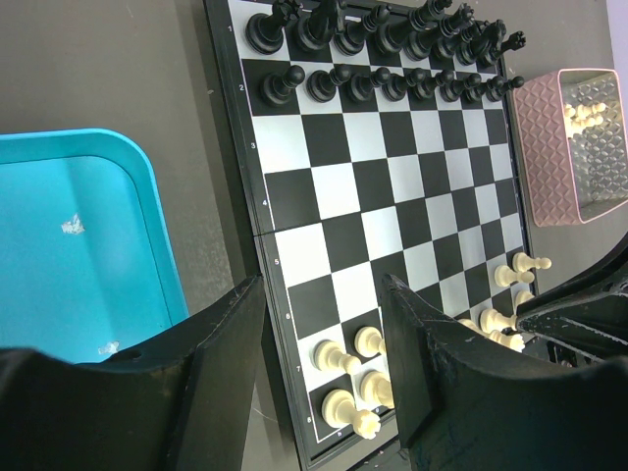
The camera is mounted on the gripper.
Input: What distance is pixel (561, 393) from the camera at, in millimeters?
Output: 42 mm.
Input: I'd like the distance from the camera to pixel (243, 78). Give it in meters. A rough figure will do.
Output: 0.23 m.
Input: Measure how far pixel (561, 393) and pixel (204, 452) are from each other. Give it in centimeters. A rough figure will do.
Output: 7 cm.
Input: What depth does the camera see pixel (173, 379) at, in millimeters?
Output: 61 mm.
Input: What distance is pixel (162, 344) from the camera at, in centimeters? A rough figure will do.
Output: 8 cm.
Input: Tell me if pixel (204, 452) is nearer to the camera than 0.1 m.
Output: Yes.
